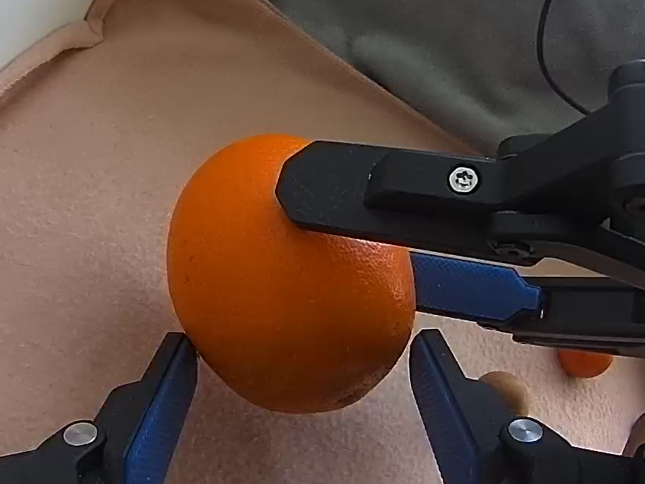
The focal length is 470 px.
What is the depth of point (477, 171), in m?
0.078
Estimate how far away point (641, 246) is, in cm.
7.0
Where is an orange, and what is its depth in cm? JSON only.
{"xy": [296, 316], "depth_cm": 9.6}
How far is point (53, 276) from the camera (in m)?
0.136
